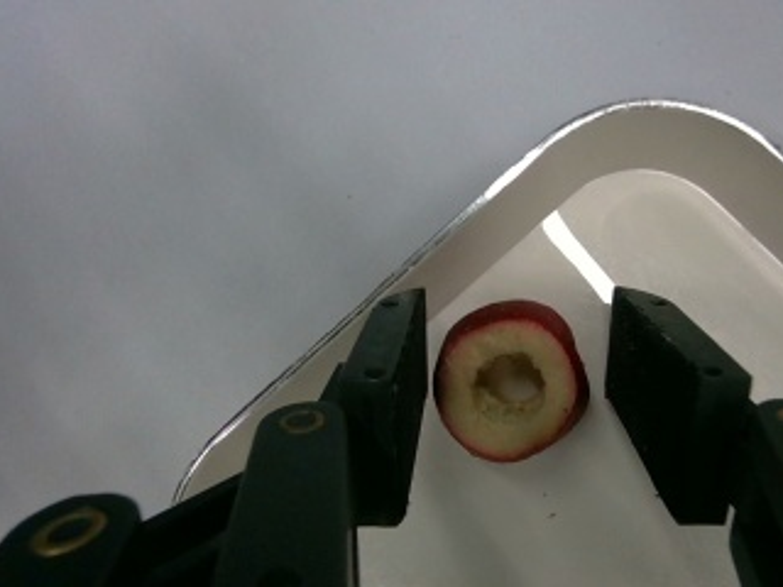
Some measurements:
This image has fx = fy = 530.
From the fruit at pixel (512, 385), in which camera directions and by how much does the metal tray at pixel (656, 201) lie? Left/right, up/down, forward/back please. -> right by 3.3 centimetres, up by 3.8 centimetres, forward by 1.7 centimetres
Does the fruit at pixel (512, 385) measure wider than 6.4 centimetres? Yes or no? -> no
